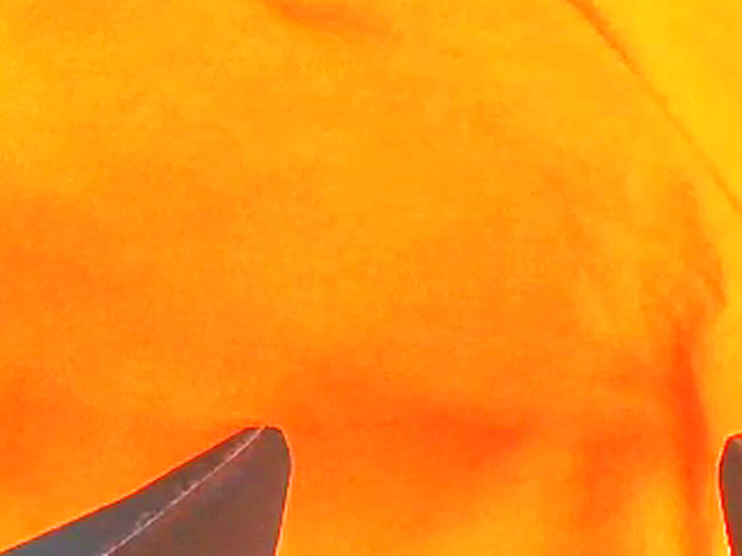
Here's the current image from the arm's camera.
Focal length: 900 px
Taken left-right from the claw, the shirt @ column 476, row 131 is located 3 millimetres to the left.
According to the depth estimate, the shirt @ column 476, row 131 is 142 millimetres from the camera.
